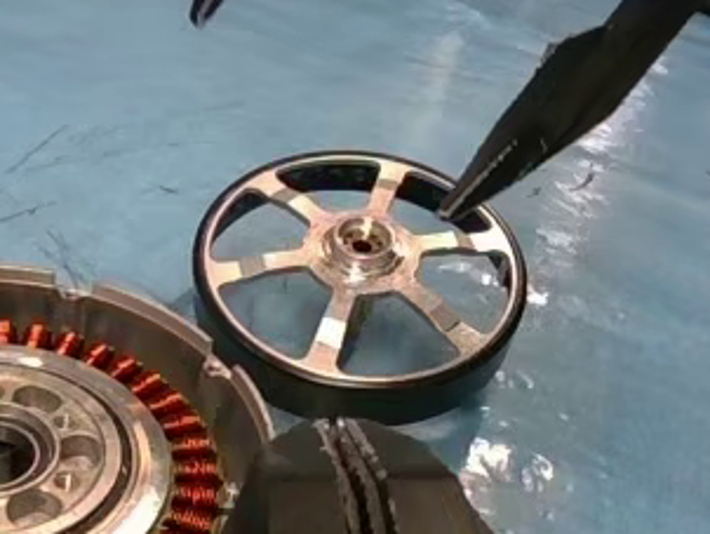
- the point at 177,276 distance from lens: 10.3 inches
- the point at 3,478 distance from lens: 6.2 inches
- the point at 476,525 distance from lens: 3.1 inches
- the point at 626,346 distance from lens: 11.0 inches
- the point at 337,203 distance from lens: 10.7 inches
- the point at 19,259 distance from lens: 9.9 inches
